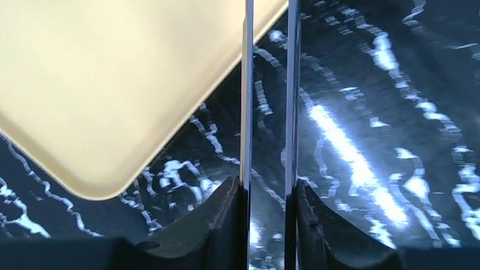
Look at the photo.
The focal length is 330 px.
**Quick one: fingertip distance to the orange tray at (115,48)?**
approx 18.4cm

